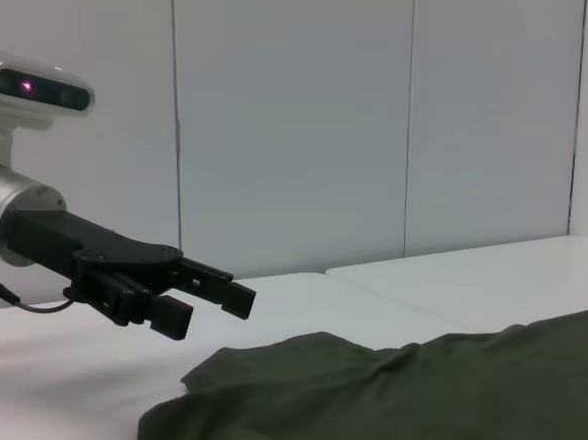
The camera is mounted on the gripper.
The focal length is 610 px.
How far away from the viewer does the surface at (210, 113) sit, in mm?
864 mm
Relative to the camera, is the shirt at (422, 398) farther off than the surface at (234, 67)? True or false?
false
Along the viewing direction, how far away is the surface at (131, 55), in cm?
80.2 cm
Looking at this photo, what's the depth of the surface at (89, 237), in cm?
46.7 cm
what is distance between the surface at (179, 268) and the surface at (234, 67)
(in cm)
45.6 cm
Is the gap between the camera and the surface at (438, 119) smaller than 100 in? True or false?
true
